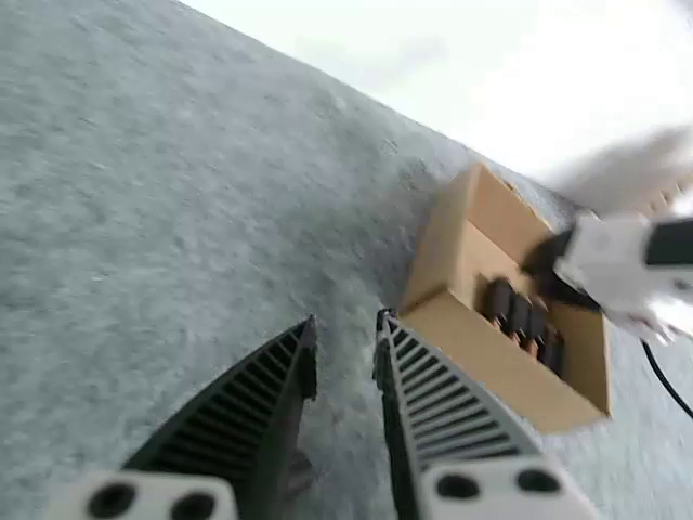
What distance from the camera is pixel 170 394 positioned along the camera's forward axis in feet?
0.737

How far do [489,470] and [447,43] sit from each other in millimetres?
406

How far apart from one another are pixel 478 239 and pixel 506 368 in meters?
0.142

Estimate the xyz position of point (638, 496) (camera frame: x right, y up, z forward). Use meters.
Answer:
(0.228, -0.186, 0.382)

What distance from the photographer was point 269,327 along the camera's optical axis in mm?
271

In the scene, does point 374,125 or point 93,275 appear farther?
point 374,125

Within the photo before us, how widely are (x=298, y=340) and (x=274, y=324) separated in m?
0.157

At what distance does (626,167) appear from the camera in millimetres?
557

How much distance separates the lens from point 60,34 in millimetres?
291

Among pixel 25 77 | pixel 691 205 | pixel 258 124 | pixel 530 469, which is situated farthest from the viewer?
pixel 691 205

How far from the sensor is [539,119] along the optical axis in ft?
1.612

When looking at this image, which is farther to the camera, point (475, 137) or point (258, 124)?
point (475, 137)

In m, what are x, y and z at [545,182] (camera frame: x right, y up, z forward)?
(0.230, 0.089, 0.569)

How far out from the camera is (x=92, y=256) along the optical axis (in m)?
0.236

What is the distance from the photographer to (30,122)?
0.830 ft

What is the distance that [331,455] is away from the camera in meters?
0.255

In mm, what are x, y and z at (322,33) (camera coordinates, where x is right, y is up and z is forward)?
(-20, 184, 398)

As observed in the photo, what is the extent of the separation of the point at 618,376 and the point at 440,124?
29.3 cm

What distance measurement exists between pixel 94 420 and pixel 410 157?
326 mm

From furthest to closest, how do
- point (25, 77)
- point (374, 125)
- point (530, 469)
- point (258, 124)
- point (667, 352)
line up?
point (667, 352) → point (374, 125) → point (258, 124) → point (25, 77) → point (530, 469)

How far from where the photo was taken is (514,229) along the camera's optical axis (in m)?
0.429

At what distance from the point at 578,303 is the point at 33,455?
28.5 centimetres

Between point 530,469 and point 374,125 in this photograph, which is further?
point 374,125
